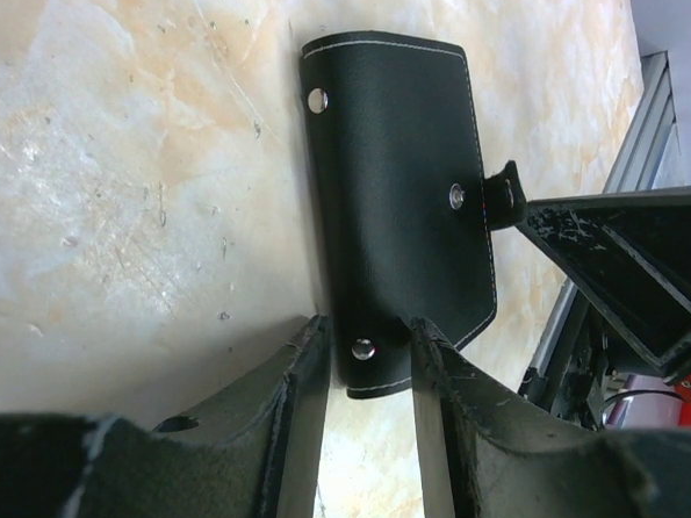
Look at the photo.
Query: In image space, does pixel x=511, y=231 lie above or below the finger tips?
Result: In the photo, pixel x=511, y=231 is above the finger tips.
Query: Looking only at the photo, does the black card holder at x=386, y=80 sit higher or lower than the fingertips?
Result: In the photo, the black card holder at x=386, y=80 appears higher than the fingertips.
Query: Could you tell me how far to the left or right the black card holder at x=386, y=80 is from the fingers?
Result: Best guess: 0.6cm to the right.
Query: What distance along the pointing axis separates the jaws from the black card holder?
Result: Approximately 5.4cm.
